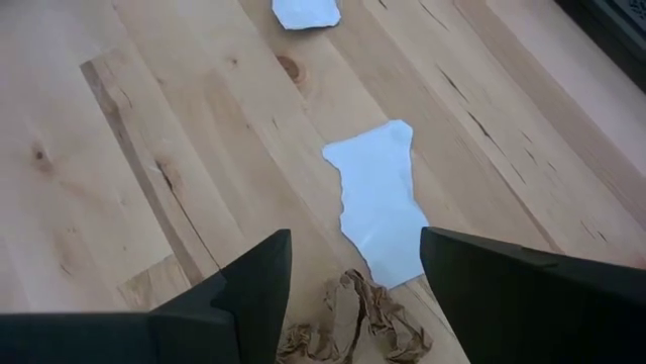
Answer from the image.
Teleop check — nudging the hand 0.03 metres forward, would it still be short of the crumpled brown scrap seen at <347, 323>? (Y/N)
Y
